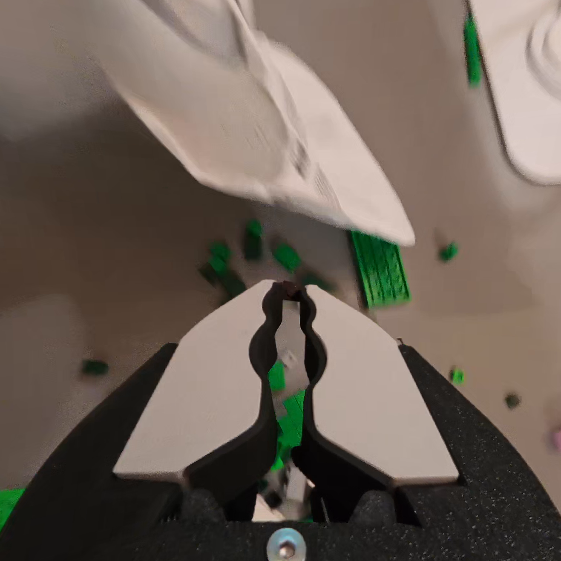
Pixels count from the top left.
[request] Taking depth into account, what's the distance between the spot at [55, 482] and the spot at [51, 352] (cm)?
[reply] approximately 17.5 cm
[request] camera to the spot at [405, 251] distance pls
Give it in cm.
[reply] approximately 25.1 cm
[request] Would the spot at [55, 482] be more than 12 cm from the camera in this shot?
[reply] no
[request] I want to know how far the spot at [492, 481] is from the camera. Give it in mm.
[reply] approximately 58 mm
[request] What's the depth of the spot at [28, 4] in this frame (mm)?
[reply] approximately 275 mm
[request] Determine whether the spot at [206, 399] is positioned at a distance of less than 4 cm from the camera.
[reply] no
